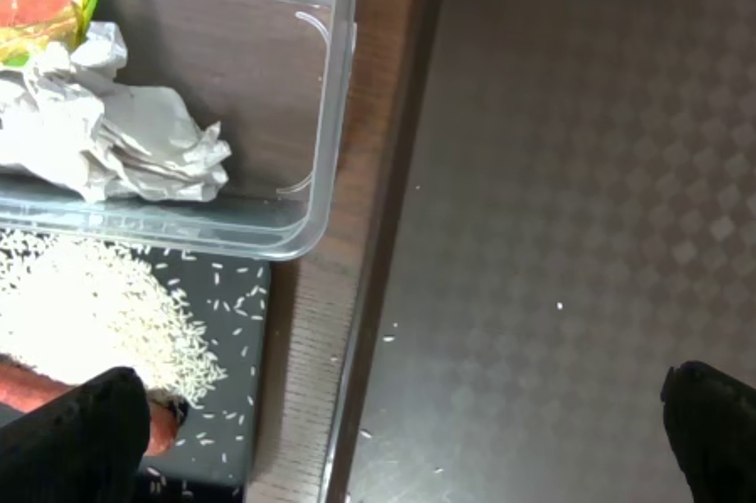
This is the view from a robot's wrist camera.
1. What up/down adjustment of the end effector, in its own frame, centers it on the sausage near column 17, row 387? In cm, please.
16.0 down
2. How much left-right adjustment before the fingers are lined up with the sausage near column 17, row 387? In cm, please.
21.9 left
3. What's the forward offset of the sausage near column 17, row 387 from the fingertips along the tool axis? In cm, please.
15.9
